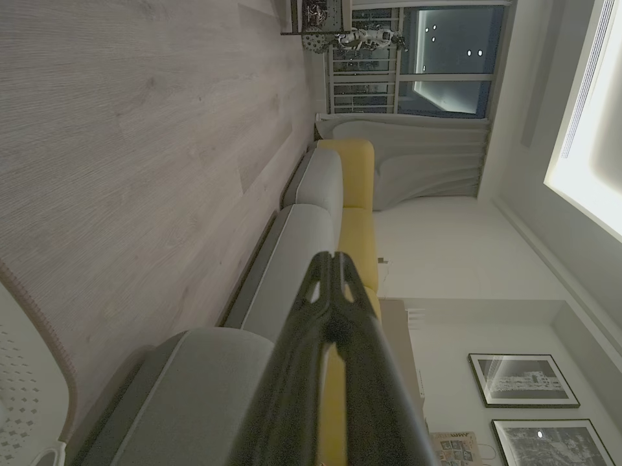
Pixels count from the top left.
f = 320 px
Operator: the spot at pixel (118, 145) vs the spot at pixel (223, 283), which is further away
Reply in plain English.
Robot: The spot at pixel (223, 283).
Operator: Would you say the spot at pixel (466, 103) or the spot at pixel (461, 358) is farther from the camera? Reply in plain English.
Robot: The spot at pixel (466, 103) lies farther out.
Operator: The spot at pixel (74, 342) — depth? Reply in plain English.
Robot: 0.59 meters or so.
Operator: Tell me which of the spot at pixel (35, 86) and the spot at pixel (527, 19) sits nearer to the lens. Reply in plain English.
Robot: Pretty sure it's the spot at pixel (35, 86).
